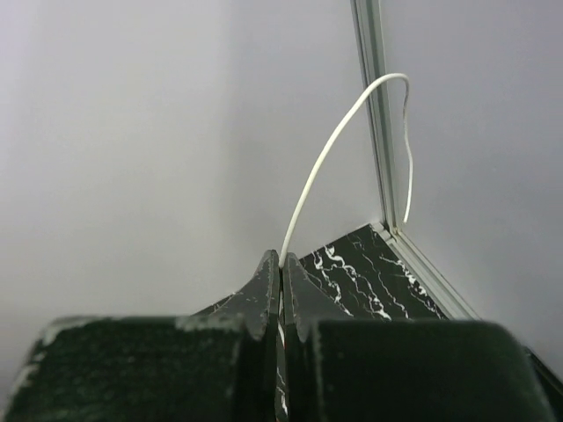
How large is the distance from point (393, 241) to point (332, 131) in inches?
12.72

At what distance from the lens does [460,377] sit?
0.03 metres

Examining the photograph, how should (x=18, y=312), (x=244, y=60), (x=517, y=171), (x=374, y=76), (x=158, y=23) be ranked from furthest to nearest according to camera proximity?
(x=18, y=312) → (x=374, y=76) → (x=244, y=60) → (x=158, y=23) → (x=517, y=171)

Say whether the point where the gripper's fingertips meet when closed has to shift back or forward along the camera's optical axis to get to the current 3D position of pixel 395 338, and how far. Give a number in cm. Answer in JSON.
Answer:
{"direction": "back", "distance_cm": 11.6}

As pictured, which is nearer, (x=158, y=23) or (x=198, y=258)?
(x=158, y=23)

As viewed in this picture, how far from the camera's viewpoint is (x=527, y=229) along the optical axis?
0.43m

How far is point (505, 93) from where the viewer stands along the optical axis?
36.5 cm

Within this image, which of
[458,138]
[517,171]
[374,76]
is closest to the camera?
[517,171]

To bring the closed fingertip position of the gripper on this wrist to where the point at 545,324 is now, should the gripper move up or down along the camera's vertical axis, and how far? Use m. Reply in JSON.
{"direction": "down", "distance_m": 0.138}

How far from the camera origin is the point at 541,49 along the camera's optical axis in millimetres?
308

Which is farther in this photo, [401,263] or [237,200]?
[401,263]

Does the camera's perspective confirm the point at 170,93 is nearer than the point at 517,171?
No

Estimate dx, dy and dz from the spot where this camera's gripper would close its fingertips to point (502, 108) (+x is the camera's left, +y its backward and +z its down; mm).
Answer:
(-242, -227, -137)

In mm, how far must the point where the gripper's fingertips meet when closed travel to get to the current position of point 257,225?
578

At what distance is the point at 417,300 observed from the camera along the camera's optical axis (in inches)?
27.16

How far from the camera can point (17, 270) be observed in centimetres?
58.1

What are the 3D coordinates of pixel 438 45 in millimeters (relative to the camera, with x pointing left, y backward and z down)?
(-190, -422, -210)

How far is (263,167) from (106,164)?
0.849 feet

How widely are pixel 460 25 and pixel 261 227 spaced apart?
49.2cm

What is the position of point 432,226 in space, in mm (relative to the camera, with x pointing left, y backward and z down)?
(-291, -679, 23)

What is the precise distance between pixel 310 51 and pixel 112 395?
569mm

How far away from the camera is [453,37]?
15.51 inches

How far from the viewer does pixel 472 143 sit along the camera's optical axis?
449mm

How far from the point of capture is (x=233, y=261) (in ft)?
2.52

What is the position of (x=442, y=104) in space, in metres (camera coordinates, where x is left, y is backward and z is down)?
(-0.216, -0.470, -0.152)

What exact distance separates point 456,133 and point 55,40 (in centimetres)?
52.2

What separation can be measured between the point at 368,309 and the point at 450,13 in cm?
53.4
